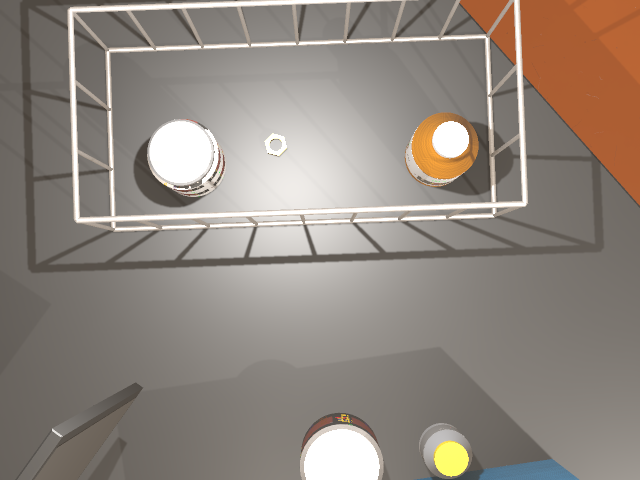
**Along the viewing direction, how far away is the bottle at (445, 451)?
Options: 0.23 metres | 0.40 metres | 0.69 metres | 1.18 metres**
1.18 metres

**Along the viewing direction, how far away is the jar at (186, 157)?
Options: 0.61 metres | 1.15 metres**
1.15 metres

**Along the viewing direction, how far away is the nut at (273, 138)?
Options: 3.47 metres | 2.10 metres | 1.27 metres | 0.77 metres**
1.27 metres

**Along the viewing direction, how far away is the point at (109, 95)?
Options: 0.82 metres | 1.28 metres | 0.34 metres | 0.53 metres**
1.28 metres

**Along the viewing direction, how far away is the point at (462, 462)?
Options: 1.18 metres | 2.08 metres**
1.18 metres

